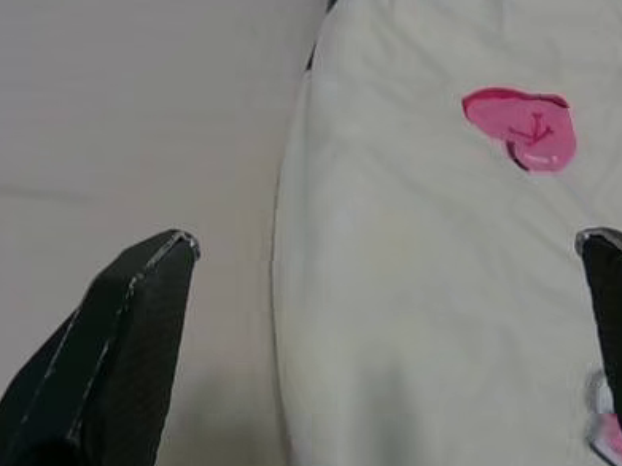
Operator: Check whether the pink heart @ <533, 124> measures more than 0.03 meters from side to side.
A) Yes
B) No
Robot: A
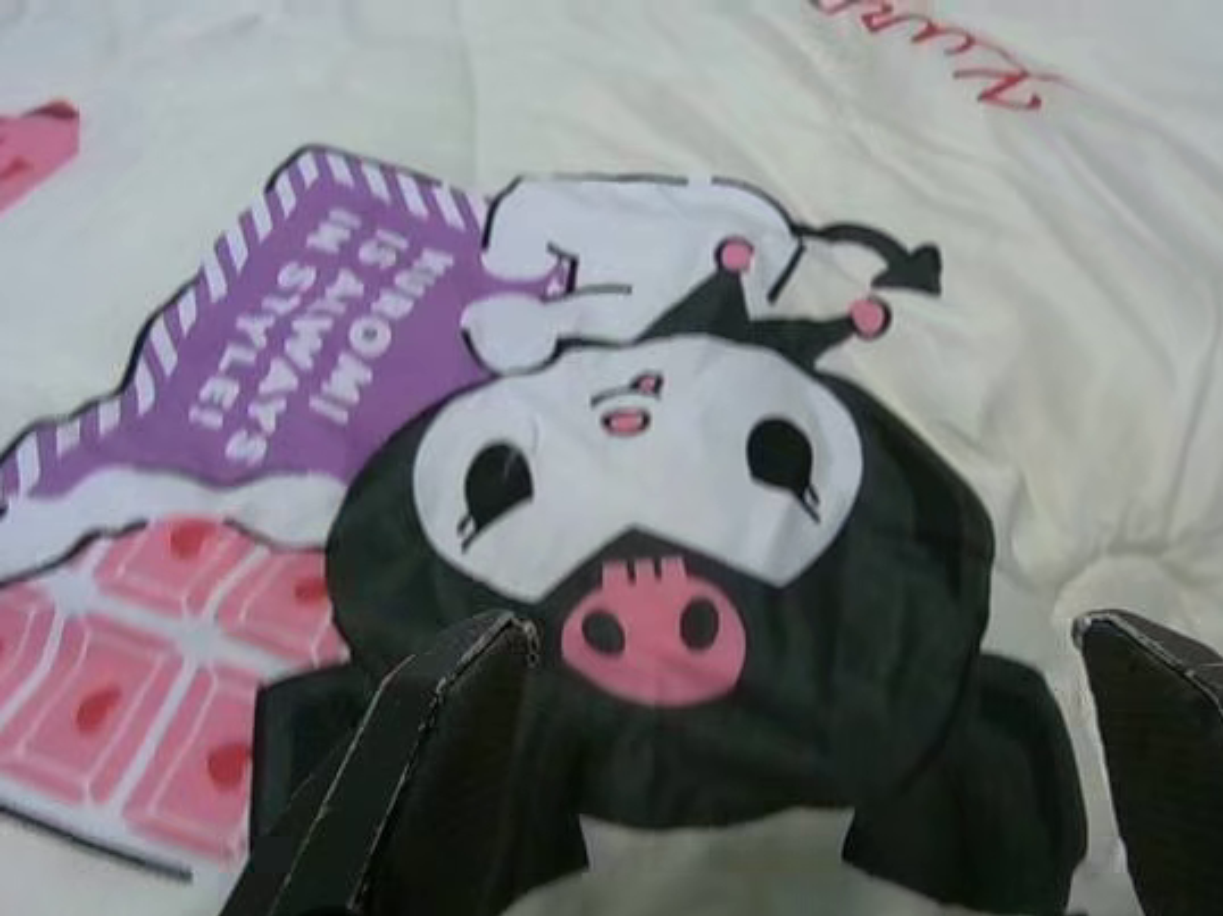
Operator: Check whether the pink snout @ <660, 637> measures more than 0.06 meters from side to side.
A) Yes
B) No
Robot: B
